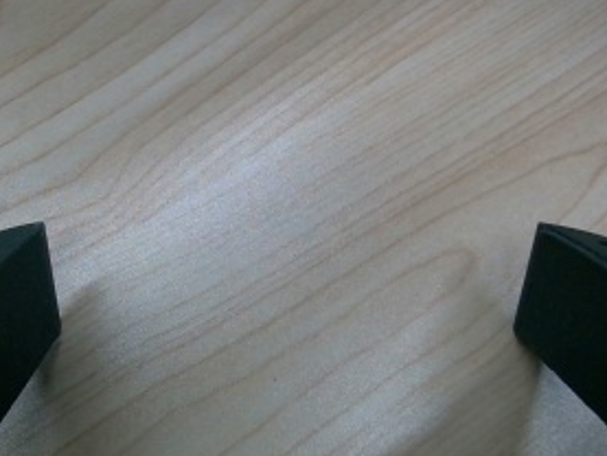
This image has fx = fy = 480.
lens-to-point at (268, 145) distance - 129 millimetres
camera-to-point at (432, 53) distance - 151 millimetres
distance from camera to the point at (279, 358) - 104 millimetres
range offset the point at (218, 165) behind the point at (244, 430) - 28 millimetres
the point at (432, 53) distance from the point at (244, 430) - 120 millimetres
